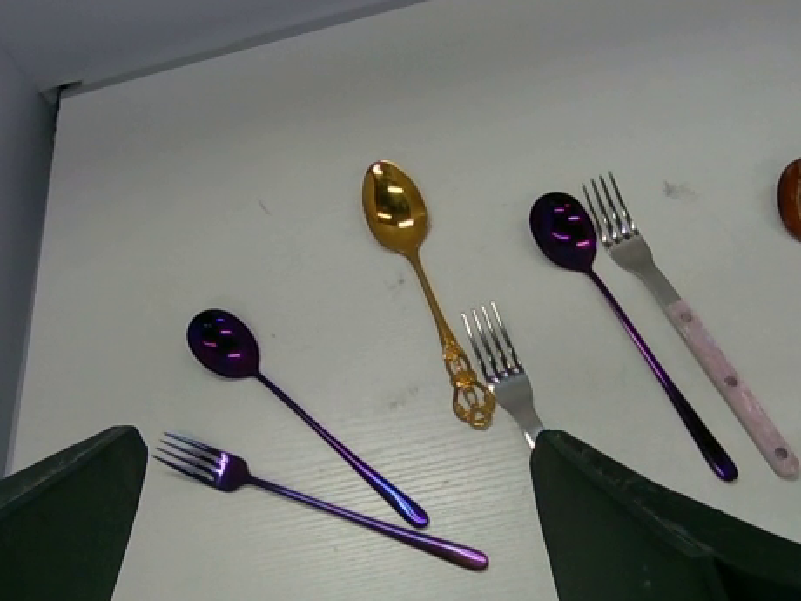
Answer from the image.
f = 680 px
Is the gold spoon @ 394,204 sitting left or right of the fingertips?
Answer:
right
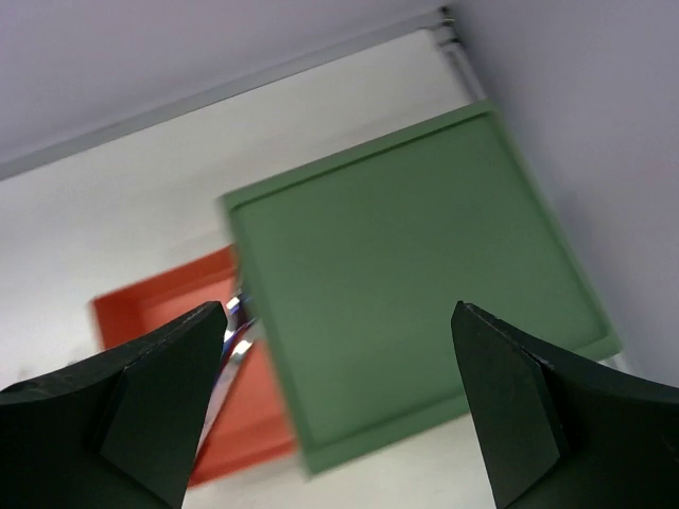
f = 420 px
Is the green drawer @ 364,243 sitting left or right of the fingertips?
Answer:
right
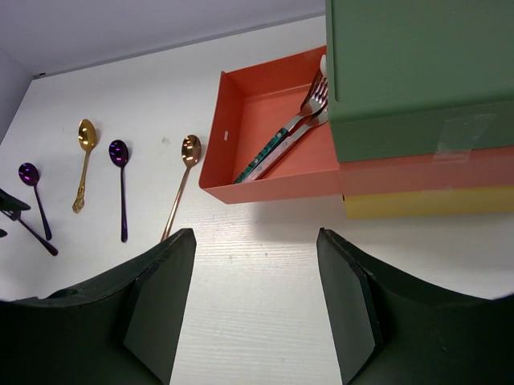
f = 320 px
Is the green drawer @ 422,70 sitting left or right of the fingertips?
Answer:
right
